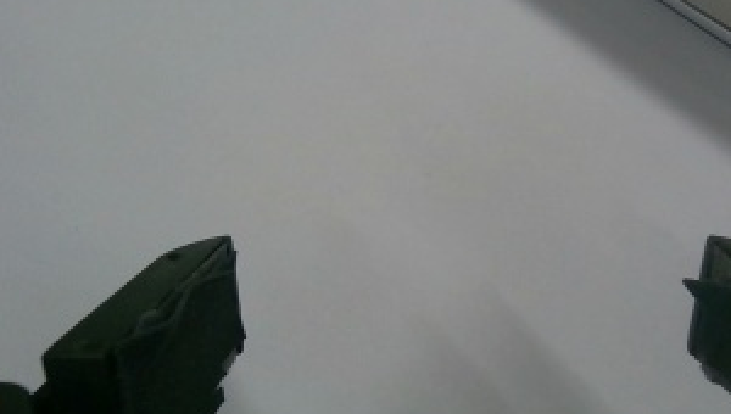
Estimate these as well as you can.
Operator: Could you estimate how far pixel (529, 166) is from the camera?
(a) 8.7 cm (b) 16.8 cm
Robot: (b)
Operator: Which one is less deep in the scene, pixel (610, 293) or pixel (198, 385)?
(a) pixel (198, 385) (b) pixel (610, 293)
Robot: (a)
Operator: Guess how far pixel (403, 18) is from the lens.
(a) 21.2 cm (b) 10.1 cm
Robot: (a)
